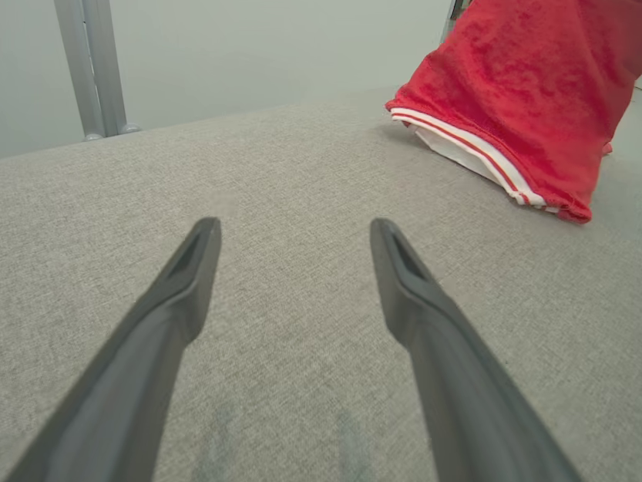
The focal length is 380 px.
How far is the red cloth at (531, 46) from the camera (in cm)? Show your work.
Actual size ≈ 15.3 cm
Opposite edges: (468, 9), (628, 105)
Size in pixels = sqrt((628 - 468)^2 + (105 - 9)^2) = 187 px
Distance = focal length * actual size / size in pixels = 380 * 15.3 / 187 = 31.1 cm
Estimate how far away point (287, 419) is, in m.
0.146
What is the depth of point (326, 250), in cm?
22.7
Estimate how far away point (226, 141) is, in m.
0.350
